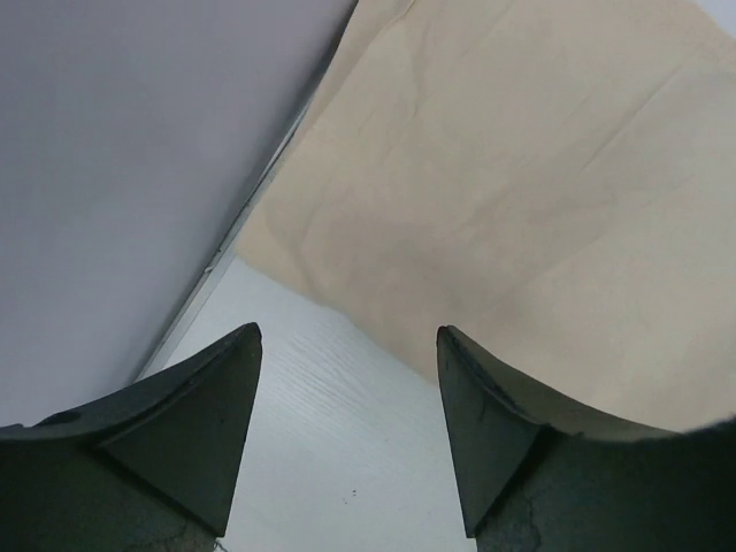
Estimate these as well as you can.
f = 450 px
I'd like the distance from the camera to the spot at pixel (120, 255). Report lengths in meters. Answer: 0.28 meters
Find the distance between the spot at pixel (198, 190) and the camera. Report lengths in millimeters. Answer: 316 millimeters
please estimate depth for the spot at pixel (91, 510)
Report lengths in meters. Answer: 0.06 meters
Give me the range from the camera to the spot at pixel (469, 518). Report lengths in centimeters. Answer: 11 centimeters
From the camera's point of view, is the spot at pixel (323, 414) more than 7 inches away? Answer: yes
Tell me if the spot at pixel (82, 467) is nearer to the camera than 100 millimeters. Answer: yes
